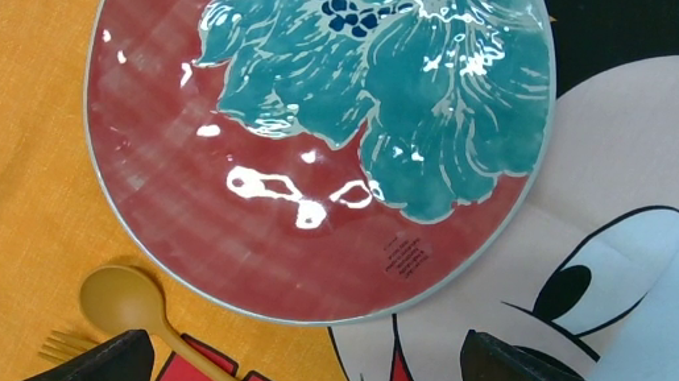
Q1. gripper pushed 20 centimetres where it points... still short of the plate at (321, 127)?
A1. no

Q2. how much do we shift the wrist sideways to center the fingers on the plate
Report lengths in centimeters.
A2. right by 0.8 centimetres

